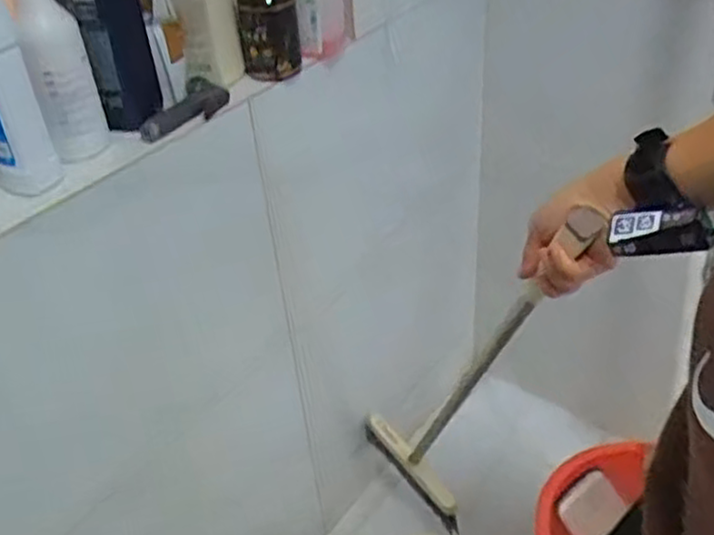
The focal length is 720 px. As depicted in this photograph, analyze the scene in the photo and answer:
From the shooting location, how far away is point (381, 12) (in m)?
1.037

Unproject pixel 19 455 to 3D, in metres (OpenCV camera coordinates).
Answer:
(-0.471, 0.262, 1.002)

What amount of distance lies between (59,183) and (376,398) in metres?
0.863

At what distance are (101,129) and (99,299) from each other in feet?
0.823

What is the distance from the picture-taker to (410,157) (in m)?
1.279

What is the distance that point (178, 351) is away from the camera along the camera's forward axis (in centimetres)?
108.9

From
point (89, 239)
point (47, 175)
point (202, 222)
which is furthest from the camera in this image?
point (202, 222)

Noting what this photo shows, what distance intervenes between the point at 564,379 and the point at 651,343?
214 millimetres

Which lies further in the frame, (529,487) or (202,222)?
(529,487)

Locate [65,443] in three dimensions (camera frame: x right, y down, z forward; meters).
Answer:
(-0.423, 0.255, 1.044)

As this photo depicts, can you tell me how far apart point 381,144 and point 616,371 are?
2.744 feet

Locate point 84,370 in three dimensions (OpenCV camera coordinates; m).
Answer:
(-0.380, 0.143, 0.997)

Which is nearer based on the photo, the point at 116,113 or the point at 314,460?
the point at 116,113

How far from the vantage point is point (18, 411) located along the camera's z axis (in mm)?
963

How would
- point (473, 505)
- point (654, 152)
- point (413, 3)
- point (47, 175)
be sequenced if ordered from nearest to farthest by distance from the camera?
point (654, 152)
point (47, 175)
point (413, 3)
point (473, 505)

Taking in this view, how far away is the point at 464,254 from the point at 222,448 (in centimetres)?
61.6

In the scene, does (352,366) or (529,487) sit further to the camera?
(529,487)

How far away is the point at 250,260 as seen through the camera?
1.069 m

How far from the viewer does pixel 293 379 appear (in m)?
1.295

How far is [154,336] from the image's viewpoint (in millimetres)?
1038

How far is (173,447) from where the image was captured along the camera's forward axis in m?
1.170

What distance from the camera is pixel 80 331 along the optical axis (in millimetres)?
951

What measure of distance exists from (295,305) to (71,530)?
486mm
